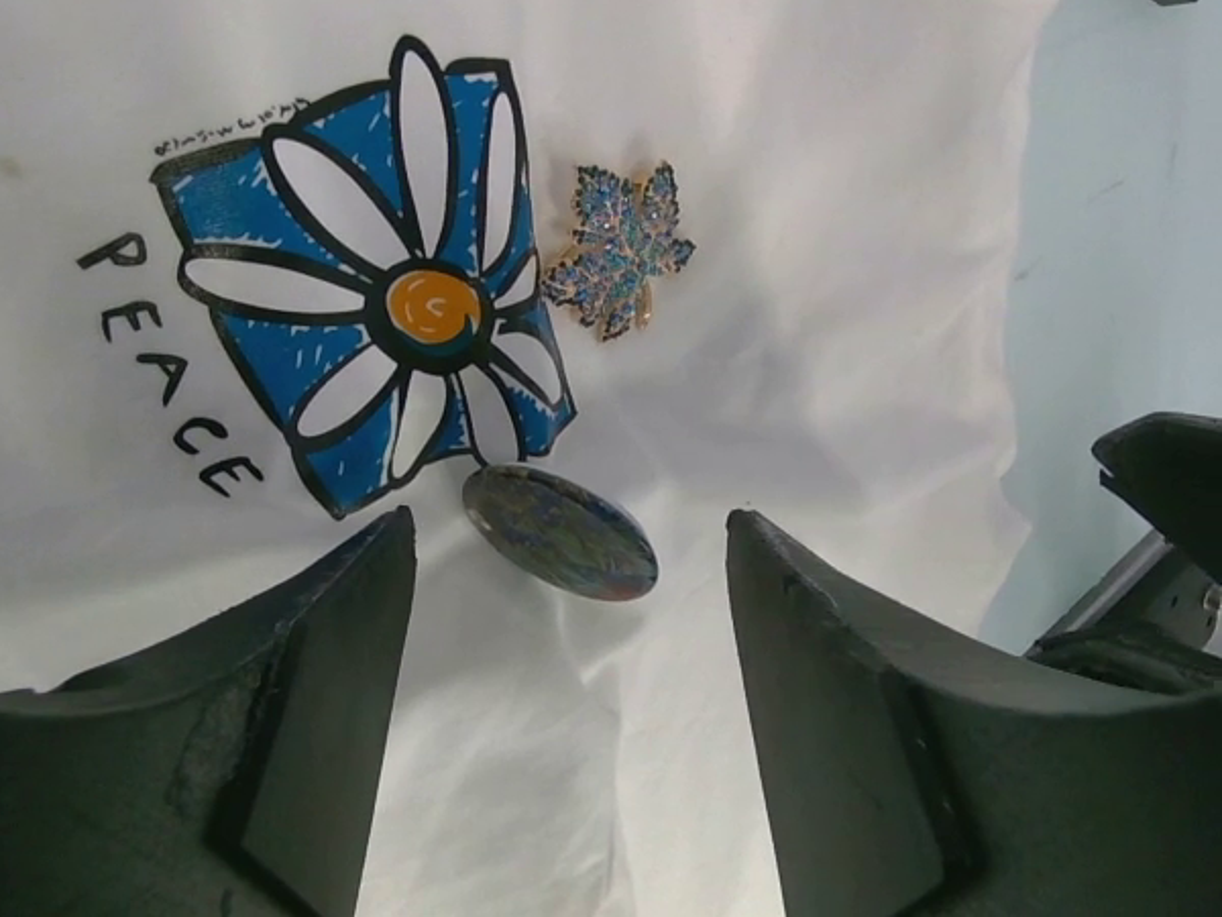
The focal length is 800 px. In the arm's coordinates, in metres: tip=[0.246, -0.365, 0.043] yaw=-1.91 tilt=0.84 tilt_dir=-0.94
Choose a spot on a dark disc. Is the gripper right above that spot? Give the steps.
Dark disc: pixel (559, 530)
Where the gripper would land: (535, 511)
Error right in the image ≈ 0.005 m
Error up in the image ≈ -0.005 m
Image right, in the arm's axes = (cos(yaw), sin(yaw)) = (cos(-1.91), sin(-1.91)) = (-0.333, -0.943)
Image up, in the arm's axes = (-sin(yaw), cos(yaw)) = (0.943, -0.333)
Move = error right × image right + error up × image up = 0.005 × (-0.333, -0.943) + (-0.005) × (0.943, -0.333) = (-0.006, -0.003) m
New position = tip + move = (0.246, -0.365) + (-0.006, -0.003) = (0.240, -0.368) m
Length of the move = √((-0.006)² + (-0.003)²) = 0.007 m
Lined up (within 0.02 m)? 0.007 < 0.02, so yes
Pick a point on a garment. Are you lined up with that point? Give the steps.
Garment: pixel (829, 86)
Where the gripper would land: (535, 511)
Error right in the image ≈ 0.089 m
Error up in the image ≈ 0.090 m
Image right, in the arm's axes = (cos(yaw), sin(yaw)) = (cos(-1.91), sin(-1.91)) = (-0.333, -0.943)
Image up, in the arm's axes = (-sin(yaw), cos(yaw)) = (0.943, -0.333)
Move = error right × image right + error up × image up = 0.089 × (-0.333, -0.943) + 0.090 × (0.943, -0.333) = (0.055, -0.114) m
New position = tip + move = (0.246, -0.365) + (0.055, -0.114) = (0.301, -0.479) m
Length of the move = √(0.055² + (-0.114)²) = 0.127 m
Lined up (within 0.02 m)? 0.127 ≥ 0.02, so no
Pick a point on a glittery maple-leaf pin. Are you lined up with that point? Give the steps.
Glittery maple-leaf pin: pixel (626, 245)
Where the gripper would land: (535, 511)
Error right in the image ≈ 0.030 m
Error up in the image ≈ 0.052 m
Image right, in the arm's axes = (cos(yaw), sin(yaw)) = (cos(-1.91), sin(-1.91)) = (-0.333, -0.943)
Image up, in the arm's axes = (-sin(yaw), cos(yaw)) = (0.943, -0.333)
Move = error right × image right + error up × image up = 0.030 × (-0.333, -0.943) + 0.052 × (0.943, -0.333) = (0.039, -0.046) m
New position = tip + move = (0.246, -0.365) + (0.039, -0.046) = (0.285, -0.411) m
Length of the move = √(0.039² + (-0.046)²) = 0.060 m
Lined up (within 0.02 m)? 0.060 ≥ 0.02, so no
